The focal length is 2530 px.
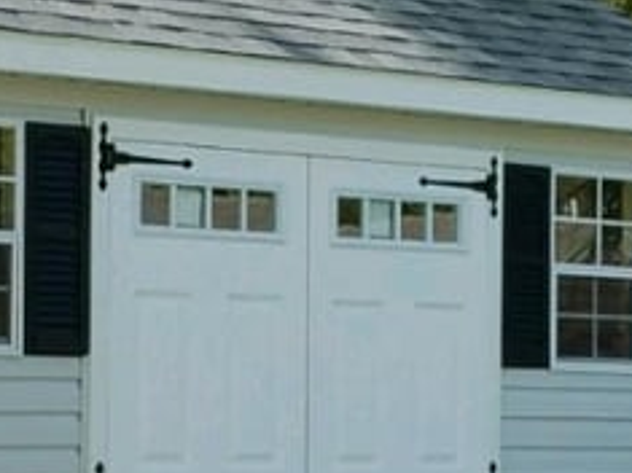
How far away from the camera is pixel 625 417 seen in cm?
1071

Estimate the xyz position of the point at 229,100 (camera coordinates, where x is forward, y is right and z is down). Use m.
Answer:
(9.38, -0.32, -0.50)

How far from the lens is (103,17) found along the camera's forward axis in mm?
9034

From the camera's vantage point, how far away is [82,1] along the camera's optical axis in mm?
9132

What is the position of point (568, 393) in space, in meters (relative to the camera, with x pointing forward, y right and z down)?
(10.48, 1.04, 0.65)

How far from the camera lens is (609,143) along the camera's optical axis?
35.1ft

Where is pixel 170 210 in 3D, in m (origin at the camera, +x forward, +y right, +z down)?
(9.20, -0.53, -0.09)

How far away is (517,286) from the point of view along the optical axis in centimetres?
1030

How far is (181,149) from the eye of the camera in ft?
30.2

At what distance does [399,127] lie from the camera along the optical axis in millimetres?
9946

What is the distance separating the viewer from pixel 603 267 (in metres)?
10.7

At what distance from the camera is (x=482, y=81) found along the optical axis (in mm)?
9992
